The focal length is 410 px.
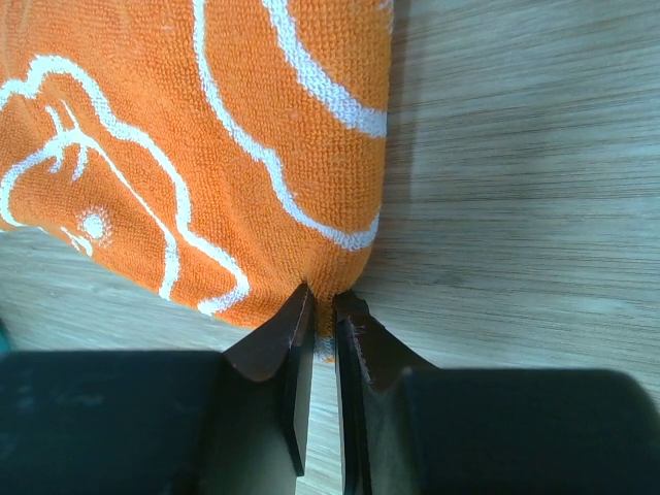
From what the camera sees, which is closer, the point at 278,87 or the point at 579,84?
the point at 579,84

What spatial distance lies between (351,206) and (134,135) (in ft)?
0.291

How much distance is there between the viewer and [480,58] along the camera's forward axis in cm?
9.6

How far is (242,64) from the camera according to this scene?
11.5 centimetres

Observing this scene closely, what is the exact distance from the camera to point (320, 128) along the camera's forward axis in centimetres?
11.0

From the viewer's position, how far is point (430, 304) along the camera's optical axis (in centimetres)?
13.4

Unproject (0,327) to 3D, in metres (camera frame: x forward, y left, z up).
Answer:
(0.400, 0.332, -0.081)

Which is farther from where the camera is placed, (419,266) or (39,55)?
(39,55)

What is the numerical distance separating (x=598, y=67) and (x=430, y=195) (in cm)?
4.9

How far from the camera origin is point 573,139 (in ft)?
0.307

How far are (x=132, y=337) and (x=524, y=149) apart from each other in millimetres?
254

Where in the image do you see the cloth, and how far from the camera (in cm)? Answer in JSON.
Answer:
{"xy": [206, 134], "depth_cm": 13.2}

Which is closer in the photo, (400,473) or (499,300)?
(400,473)

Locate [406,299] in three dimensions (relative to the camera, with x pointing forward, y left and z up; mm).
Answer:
(138, -26, -18)

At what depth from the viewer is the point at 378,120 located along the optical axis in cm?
10.9

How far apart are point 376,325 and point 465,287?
0.037 m

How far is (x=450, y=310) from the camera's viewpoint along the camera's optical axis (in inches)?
5.16

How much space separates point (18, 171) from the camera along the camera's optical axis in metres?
0.189
